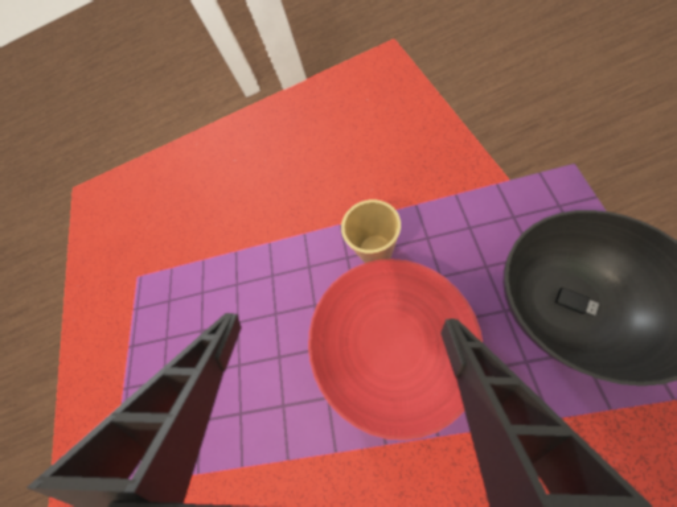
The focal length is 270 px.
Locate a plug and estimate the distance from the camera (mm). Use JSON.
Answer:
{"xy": [575, 301], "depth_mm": 297}

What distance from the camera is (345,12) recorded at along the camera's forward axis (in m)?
1.98

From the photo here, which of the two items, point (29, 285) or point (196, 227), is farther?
point (29, 285)

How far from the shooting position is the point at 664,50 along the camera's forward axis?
1341 millimetres

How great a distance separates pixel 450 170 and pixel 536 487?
1.298 feet

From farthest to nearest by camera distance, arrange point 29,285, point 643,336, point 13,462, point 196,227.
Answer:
1. point 29,285
2. point 13,462
3. point 196,227
4. point 643,336

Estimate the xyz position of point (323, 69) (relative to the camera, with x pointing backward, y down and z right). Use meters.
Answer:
(-1.805, -1.229, -0.101)

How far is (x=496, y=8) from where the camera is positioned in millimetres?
1683

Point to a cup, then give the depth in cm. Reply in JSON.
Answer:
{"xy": [372, 230], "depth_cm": 37.1}

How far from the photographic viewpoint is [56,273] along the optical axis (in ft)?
5.33

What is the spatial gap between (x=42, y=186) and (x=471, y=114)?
2.90 m

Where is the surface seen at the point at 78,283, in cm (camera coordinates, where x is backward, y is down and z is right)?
(-46.7, 5.1, -44.7)

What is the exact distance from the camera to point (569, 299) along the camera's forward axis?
299 mm

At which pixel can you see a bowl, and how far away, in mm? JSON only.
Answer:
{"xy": [389, 349], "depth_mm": 325}

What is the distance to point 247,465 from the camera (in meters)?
0.32

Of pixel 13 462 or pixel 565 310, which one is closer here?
pixel 565 310

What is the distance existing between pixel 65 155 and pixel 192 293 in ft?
8.49

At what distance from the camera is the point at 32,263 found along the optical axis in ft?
5.57

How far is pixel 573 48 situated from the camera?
1457 mm

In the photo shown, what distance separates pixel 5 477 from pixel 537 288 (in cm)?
220.3
